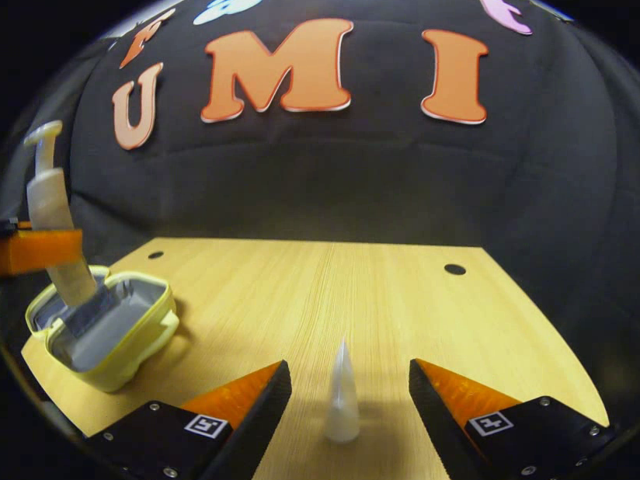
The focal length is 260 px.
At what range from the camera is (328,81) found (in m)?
0.44

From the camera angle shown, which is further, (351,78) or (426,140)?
(426,140)

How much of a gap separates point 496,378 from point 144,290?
657mm

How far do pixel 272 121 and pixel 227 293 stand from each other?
1.463 ft

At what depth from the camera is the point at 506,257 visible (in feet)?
2.00

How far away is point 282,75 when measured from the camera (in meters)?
0.44

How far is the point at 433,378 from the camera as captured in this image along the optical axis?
0.341ft

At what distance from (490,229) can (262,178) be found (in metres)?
0.65

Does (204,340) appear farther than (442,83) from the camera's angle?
No

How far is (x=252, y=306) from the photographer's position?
44.9cm

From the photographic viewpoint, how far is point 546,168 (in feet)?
1.41

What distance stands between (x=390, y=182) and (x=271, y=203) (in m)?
0.31

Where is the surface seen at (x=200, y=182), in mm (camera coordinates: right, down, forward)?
(-339, -188, 631)

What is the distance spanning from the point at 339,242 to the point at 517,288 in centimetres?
48.9

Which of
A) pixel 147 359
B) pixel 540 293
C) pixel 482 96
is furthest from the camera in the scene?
pixel 540 293

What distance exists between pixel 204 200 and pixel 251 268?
0.28m

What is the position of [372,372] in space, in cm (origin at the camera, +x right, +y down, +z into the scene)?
(6.7, 20.1, 28.6)

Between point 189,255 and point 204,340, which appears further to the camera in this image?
point 189,255

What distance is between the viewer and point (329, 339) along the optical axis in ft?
1.17

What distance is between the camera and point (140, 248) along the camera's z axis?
2.511 feet

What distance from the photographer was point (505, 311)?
14.18 inches

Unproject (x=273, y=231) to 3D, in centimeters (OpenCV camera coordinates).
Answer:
(-13.2, -3.0, 70.5)

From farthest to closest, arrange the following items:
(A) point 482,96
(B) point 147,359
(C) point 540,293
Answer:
(C) point 540,293 → (A) point 482,96 → (B) point 147,359
